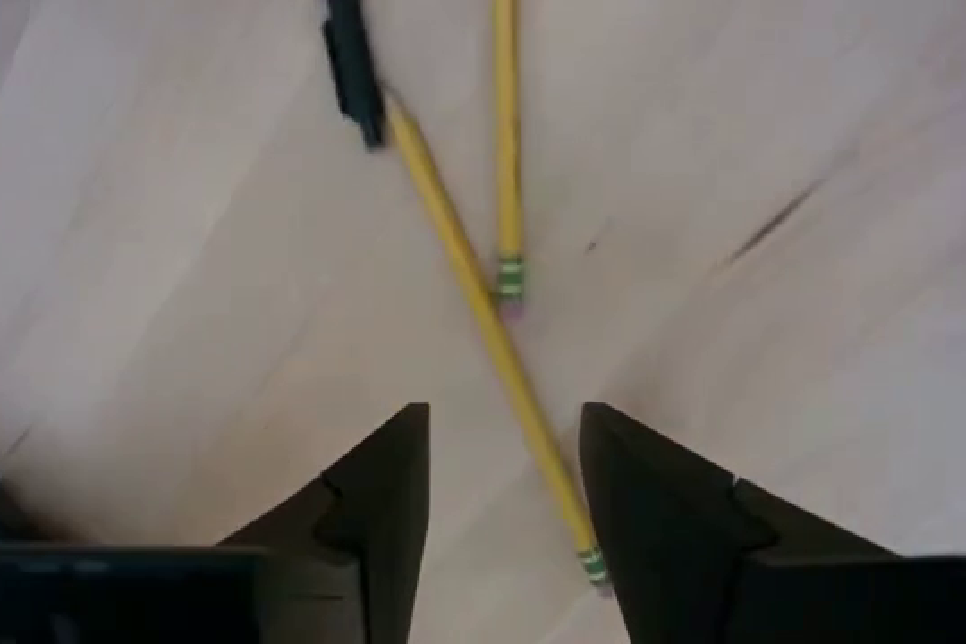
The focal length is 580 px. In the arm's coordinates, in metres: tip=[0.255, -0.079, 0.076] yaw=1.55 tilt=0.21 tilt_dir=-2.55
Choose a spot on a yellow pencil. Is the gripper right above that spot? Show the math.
Yellow pencil: at (405, 131)
Going straight down, the gripper lands at: (500, 341)
Offset right in the picture ~ -0.030 m
Offset up in the picture ~ 0.066 m
Picture right, in the arm's axes = (cos(yaw), sin(yaw)) = (cos(1.55), sin(1.55)) = (0.021, 1.000)
Picture up, in the arm's axes = (-sin(yaw), cos(yaw)) = (-1.000, 0.021)
Move = offset right * picture right + offset up * picture up = -0.030 * (0.021, 1.000) + 0.066 * (-1.000, 0.021) = (-0.067, -0.029) m
New position = tip + move = (0.255, -0.079) + (-0.067, -0.029) = (0.188, -0.108) m
Distance to move = sqrt((-0.067)**2 + (-0.029)**2) = 0.073 m
Lined up (within 0.02 m)? 0.073 >= 0.02, so no
